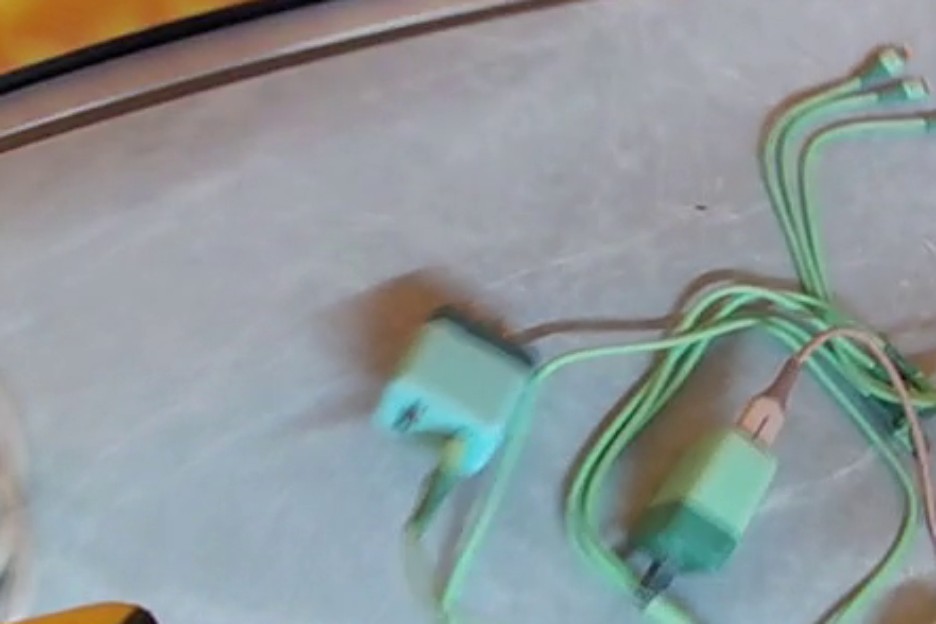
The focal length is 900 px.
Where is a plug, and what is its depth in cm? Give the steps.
Pixel: (457, 385)
Edge pixels: (404, 360), (506, 421)
Span in pixels = √((506 − 404)² + (421 − 360)²) = 119 px
Actual span ≈ 3.9 cm
Distance from the camera = focal length × actual span / span in pixels = 900 × 3.9 / 119 = 29.5 cm
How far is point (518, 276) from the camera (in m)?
0.344
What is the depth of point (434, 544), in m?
0.299
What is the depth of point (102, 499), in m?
0.279
